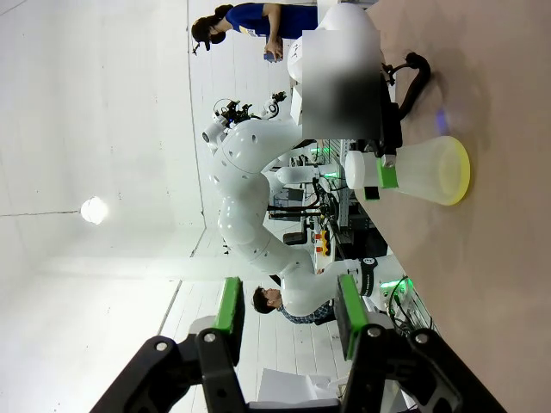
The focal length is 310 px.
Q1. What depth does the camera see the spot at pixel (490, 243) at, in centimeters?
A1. Roughly 33.8 cm.

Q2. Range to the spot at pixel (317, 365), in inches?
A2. Around 94.0 in.

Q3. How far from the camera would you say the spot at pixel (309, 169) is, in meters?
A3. About 2.028 m.

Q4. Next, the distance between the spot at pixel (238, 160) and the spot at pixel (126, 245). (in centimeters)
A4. About 400.3 cm.

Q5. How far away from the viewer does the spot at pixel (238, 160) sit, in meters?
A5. Looks like 0.624 m.

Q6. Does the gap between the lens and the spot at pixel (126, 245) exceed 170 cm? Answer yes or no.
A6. yes

